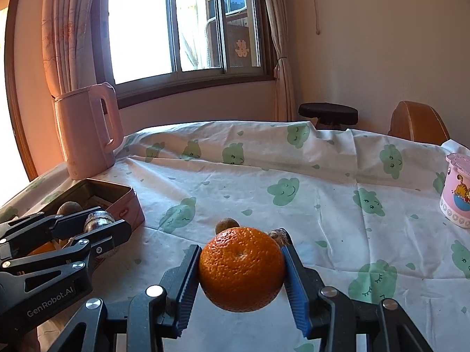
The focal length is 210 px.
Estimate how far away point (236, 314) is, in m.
0.153
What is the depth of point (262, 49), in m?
1.892
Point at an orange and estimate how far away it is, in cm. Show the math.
Pixel: (241, 266)
Endpoints: (198, 269), (285, 269)
Apparent span = 285 - 198 = 87 px
Real span ≈ 4.2 cm
Distance = focal length · real span / apparent span = 210 · 4.2 / 87 = 10.1 cm
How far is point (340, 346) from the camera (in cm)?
4.7
